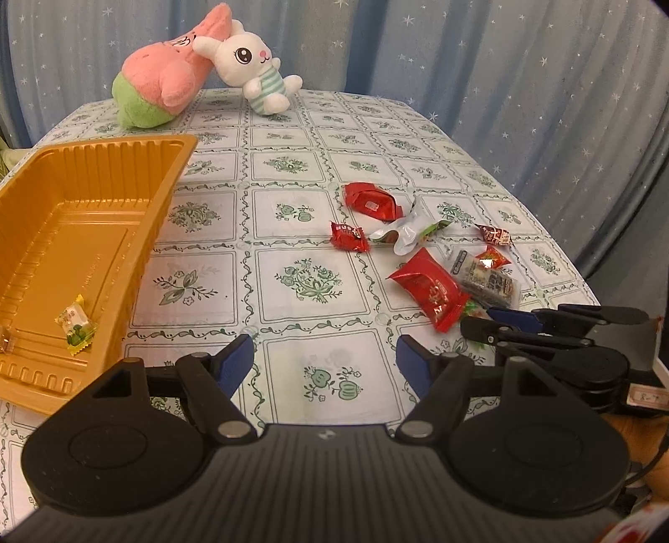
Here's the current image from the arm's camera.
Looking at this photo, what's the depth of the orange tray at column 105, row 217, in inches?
10.1

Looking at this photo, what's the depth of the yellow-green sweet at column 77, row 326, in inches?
6.5

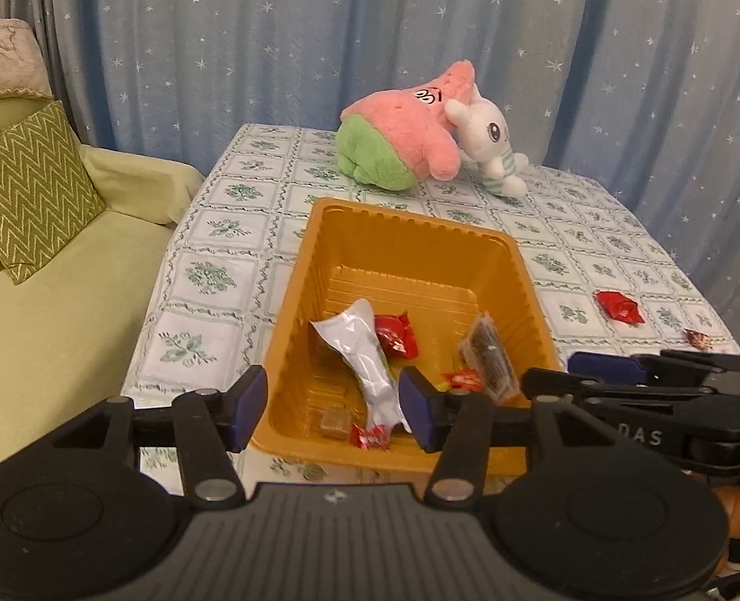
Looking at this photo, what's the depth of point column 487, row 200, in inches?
23.7

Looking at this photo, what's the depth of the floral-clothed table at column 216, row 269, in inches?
14.9

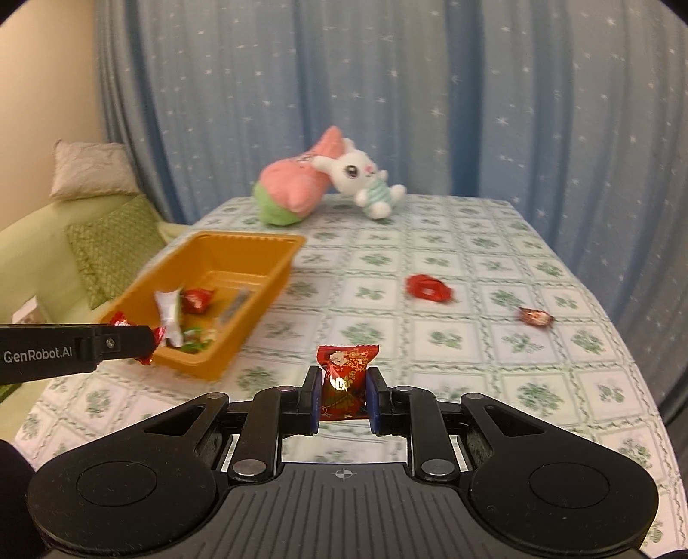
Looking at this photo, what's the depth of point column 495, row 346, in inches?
13.6

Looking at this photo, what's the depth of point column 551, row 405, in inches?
10.5

